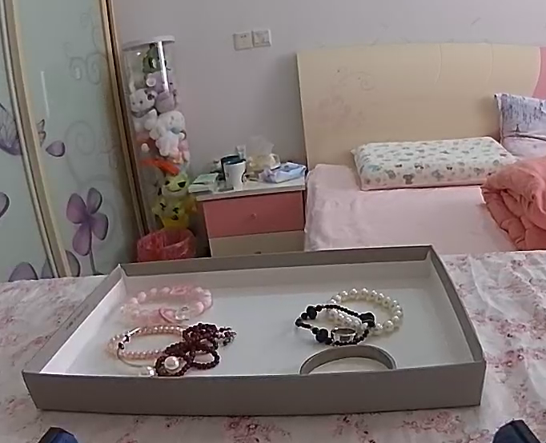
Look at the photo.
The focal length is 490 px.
The estimated distance from the surface at (x=17, y=22) to the surface at (x=155, y=201) is 1.09 meters.
The actual distance between the surface at (x=54, y=144) and the surface at (x=435, y=233) is close to 1.39 meters.
The depth at the surface at (x=155, y=201) is 2.29 meters.
The camera sees the surface at (x=435, y=233) at a depth of 1.42 meters.
Measured in 3D, the distance from the surface at (x=467, y=99) to the surface at (x=21, y=246) is 1.98 meters.
The surface at (x=21, y=246) appears at a camera distance of 1.51 meters.
Measured from the camera, the surface at (x=17, y=22) is 1.45 meters away.
